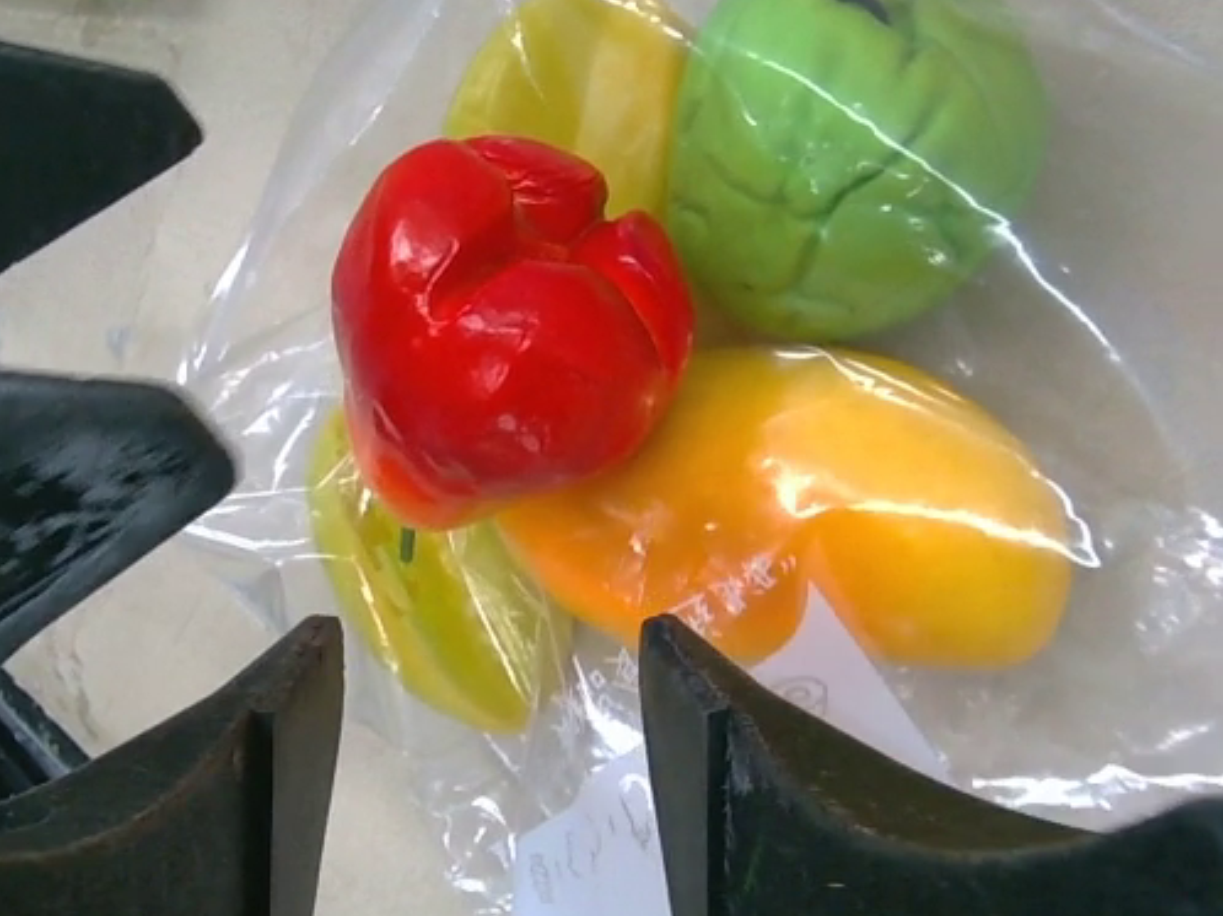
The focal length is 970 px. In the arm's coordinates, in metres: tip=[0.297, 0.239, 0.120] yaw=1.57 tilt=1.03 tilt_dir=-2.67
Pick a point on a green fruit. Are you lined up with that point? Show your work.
Green fruit: pixel (860, 126)
Where the gripper would land, going straight down: (629, 609)
Error right in the picture ≈ 0.046 m
Error up in the picture ≈ 0.078 m
Picture right, in the arm's axes = (cos(yaw), sin(yaw)) = (cos(1.57), sin(1.57)) = (0.001, 1.000)
Picture up, in the arm's axes = (-sin(yaw), cos(yaw)) = (-1.000, 0.001)
Move = error right × picture right + error up × picture up = 0.046 × (0.001, 1.000) + 0.078 × (-1.000, 0.001) = (-0.078, 0.046) m
Goal = tip + move = (0.297, 0.239) + (-0.078, 0.046) = (0.219, 0.285) m
Distance to move = √((-0.078)² + 0.046²) = 0.091 m
Lined up (within 0.02 m)? 0.091 ≥ 0.02, so no
